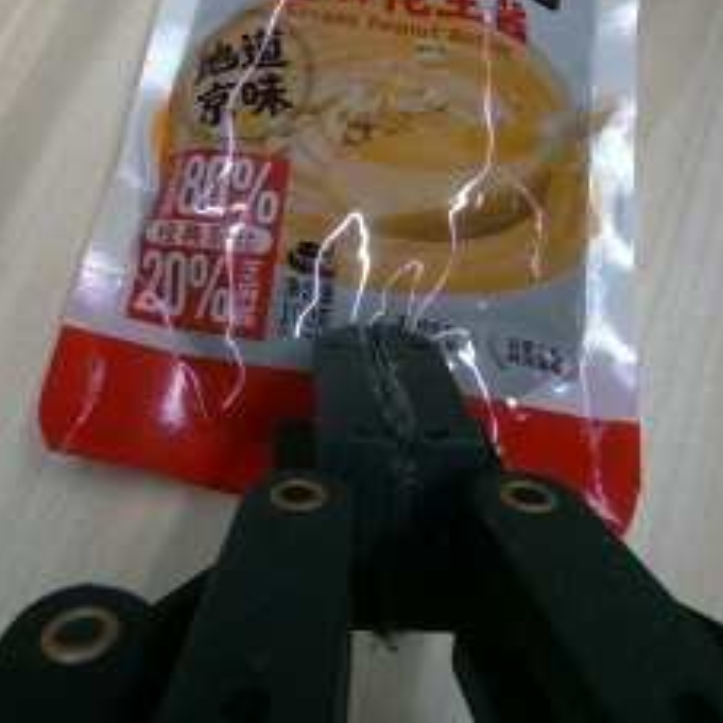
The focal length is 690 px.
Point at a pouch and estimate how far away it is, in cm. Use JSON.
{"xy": [383, 199], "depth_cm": 11.1}
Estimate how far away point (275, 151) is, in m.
0.112
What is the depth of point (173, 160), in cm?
11.6
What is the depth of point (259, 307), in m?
0.108
